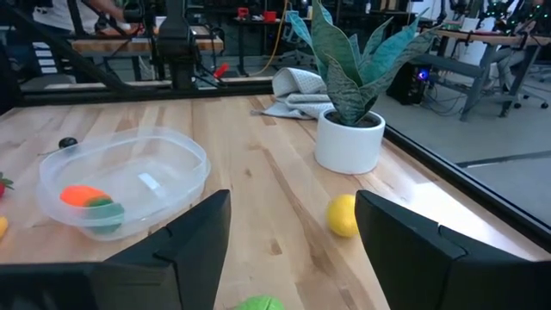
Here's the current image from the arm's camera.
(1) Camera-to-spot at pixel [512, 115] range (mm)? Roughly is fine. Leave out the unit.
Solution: 2946
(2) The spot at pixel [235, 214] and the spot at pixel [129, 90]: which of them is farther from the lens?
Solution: spot at pixel [129, 90]
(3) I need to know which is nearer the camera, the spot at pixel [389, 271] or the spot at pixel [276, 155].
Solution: spot at pixel [389, 271]
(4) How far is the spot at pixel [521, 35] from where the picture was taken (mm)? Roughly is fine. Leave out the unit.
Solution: 2588
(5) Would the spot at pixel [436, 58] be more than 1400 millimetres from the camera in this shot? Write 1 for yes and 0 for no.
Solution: 1
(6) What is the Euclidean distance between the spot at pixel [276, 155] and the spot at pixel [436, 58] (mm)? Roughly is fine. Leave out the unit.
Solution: 3399
